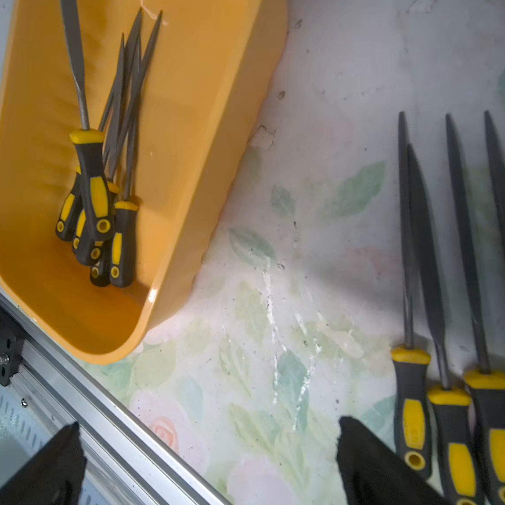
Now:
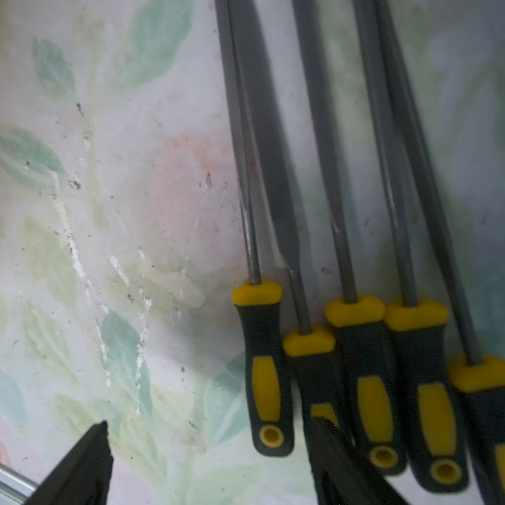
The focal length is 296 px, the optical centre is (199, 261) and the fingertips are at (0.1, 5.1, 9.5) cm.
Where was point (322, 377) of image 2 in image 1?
[458, 423]
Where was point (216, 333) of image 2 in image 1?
[369, 379]
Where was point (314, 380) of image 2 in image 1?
[451, 425]
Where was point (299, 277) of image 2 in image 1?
[444, 350]
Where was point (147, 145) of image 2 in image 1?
[337, 251]
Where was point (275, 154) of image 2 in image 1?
[432, 268]
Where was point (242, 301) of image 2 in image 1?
[398, 358]
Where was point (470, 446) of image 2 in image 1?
out of view
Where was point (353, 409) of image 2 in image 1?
[485, 452]
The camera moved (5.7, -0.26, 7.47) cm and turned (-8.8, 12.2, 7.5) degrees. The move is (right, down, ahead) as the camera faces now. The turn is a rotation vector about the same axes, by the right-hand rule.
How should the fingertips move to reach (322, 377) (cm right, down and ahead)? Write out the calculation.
Same point in image 1: (458, 423)
Lens distortion: small, but non-square pixels can throw off triangulation
Depth by eye ≈ 9.8 cm
Right of the camera ≈ 4.1 cm
Down from the camera ≈ 3.6 cm
From the fingertips = (right, down, depth) − fingertips = (4.1, 3.6, 9.8) − (0.1, 5.1, 9.5) = (4.0, -1.5, 0.3) cm
Between the fingers? maybe
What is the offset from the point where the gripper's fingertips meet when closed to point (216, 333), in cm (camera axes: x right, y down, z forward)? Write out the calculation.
Same point in image 1: (369, 379)
Lens distortion: small
Corrected for the turn = (369, 379) rotated by (8.8, -12.2, -7.5) degrees = (298, 305)
Disparity in x = 298 − 216 = 82 px
Pixels from centre = 298 − 199 = 99 px
Depth = (focal length × move right − pixels from centre × move ahead) / disparity = (296 × 5.7 − 99 × 7.47) / 82 = (1687.2 − 739.53) / 82 = 947.67 / 82 = 11.6 cm
Right of the camera ≈ 0.7 cm
Down from the camera ≈ 2.6 cm
From the fingertips = (right, down, depth) − fingertips = (0.7, 2.6, 11.6) − (0.1, 5.1, 9.5) = (0.6, -2.5, 2.1) cm
Between the fingers? no
